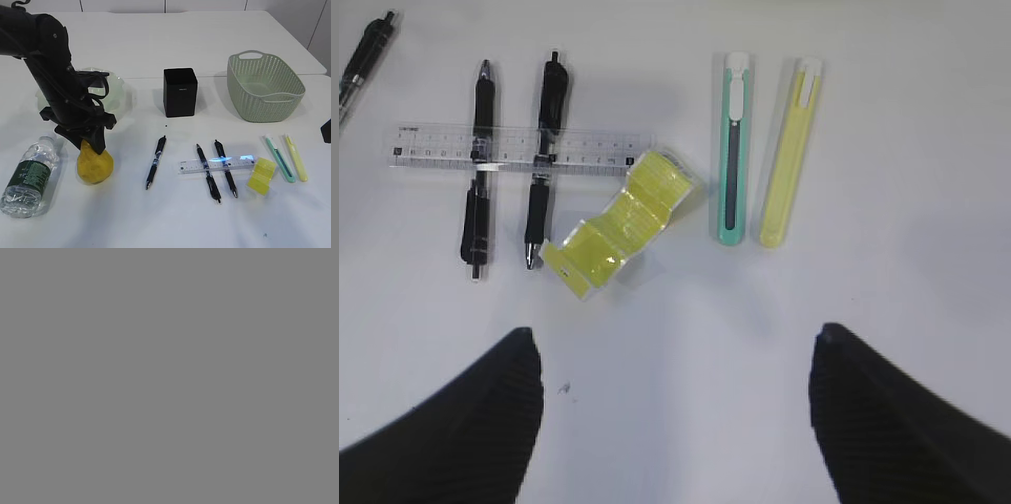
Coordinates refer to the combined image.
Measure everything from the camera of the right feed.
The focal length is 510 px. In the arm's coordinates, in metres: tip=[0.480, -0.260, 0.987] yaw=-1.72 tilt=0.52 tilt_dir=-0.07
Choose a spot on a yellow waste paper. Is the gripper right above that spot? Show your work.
Yellow waste paper: at (621, 222)
Going straight down, the gripper lands at: (680, 301)
Offset right in the picture ≈ -0.038 m
Offset up in the picture ≈ 0.050 m
Picture right, in the arm's axes = (cos(yaw), sin(yaw)) = (cos(-1.72), sin(-1.72)) = (-0.149, -0.989)
Picture up, in the arm's axes = (-sin(yaw), cos(yaw)) = (0.989, -0.149)
Move = offset right * picture right + offset up * picture up = -0.038 * (-0.149, -0.989) + 0.050 * (0.989, -0.149) = (0.055, 0.030) m
Target = tip + move = (0.480, -0.260) + (0.055, 0.030) = (0.535, -0.230) m
Length of the move = sqrt(0.055^2 + 0.030^2) = 0.063 m
Lined up (within 0.02 m)? 0.063 >= 0.02, so no
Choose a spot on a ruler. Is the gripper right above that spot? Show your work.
Ruler: at (512, 147)
Going straight down, the gripper lands at: (680, 301)
Offset right in the picture ≈ -0.109 m
Offset up in the picture ≈ 0.101 m
Picture right, in the arm's axes = (cos(yaw), sin(yaw)) = (cos(-1.72), sin(-1.72)) = (-0.149, -0.989)
Picture up, in the arm's axes = (-sin(yaw), cos(yaw)) = (0.989, -0.149)
Move = offset right * picture right + offset up * picture up = -0.109 * (-0.149, -0.989) + 0.101 * (0.989, -0.149) = (0.116, 0.093) m
Target = tip + move = (0.480, -0.260) + (0.116, 0.093) = (0.596, -0.167) m
Length of the move = sqrt(0.116^2 + 0.093^2) = 0.149 m
Lined up (within 0.02 m)? 0.149 >= 0.02, so no
